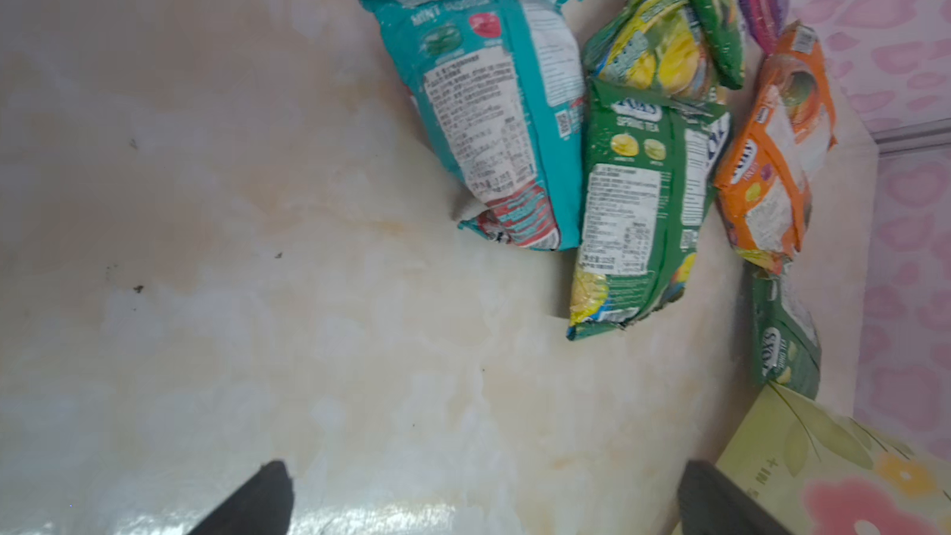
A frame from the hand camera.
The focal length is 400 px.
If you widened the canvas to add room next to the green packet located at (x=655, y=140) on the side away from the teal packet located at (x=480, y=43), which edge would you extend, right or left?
Right.

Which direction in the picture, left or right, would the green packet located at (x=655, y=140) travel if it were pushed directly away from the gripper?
Right.

